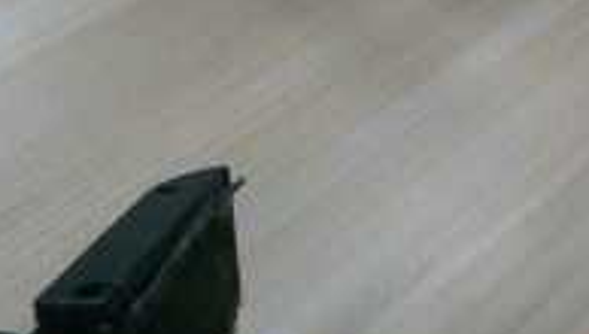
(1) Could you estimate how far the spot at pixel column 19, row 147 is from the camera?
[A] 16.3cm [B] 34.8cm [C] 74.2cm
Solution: A
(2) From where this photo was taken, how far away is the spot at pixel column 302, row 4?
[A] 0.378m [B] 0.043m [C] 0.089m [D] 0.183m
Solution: D
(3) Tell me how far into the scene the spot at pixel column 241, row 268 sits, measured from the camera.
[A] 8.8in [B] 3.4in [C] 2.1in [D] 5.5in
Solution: D
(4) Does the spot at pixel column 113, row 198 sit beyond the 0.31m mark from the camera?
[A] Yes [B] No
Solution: B
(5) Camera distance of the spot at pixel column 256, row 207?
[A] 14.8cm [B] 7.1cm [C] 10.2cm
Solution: A
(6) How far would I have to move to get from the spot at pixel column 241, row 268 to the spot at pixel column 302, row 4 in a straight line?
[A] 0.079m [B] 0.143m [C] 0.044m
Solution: A
